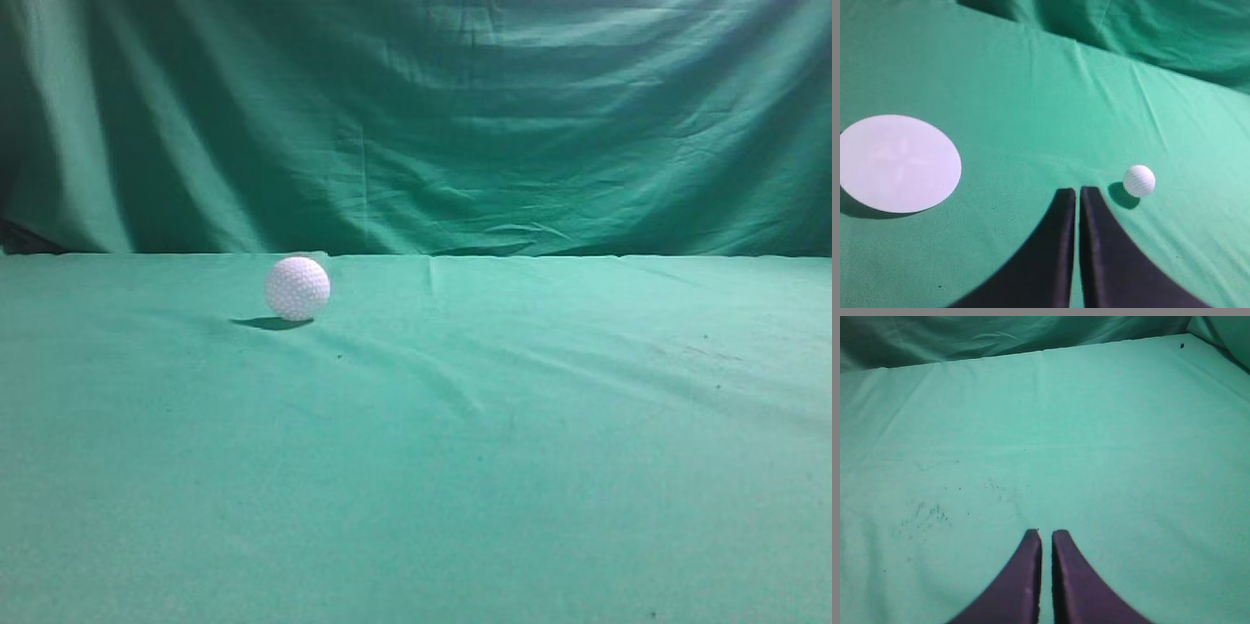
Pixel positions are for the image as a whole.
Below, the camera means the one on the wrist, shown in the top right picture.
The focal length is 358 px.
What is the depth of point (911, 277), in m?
0.291
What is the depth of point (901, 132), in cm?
38.2
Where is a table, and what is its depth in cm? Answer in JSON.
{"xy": [1023, 102], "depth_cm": 51.6}
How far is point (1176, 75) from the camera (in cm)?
80.8
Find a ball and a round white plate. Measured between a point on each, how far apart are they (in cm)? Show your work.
Ball: pixel (1139, 179), depth ≈ 43.5 cm
Round white plate: pixel (898, 163), depth ≈ 35.5 cm
Offset across the image ≈ 25.3 cm
Depth offset = 43.5 − 35.5 = 8.0 cm
Distance = √(offset across the image² + depth offset²) = √(25.3² + 8.0²) = 26.5 cm
